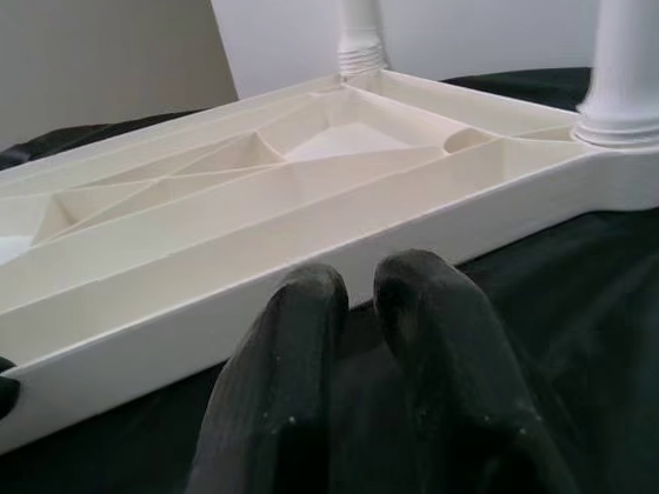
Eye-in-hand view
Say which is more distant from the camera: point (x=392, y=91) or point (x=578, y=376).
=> point (x=392, y=91)
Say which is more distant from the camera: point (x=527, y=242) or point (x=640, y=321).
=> point (x=527, y=242)
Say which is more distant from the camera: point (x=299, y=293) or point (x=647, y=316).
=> point (x=647, y=316)
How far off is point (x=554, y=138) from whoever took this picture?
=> 226mm
